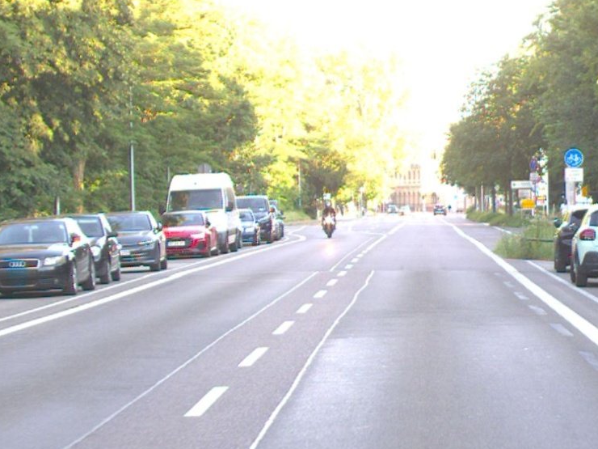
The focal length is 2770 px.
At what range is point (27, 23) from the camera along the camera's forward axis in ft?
237

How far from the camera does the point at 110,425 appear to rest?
19.4 meters

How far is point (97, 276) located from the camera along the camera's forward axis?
49534mm

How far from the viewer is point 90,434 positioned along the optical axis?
61.2 feet

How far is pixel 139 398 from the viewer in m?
22.1
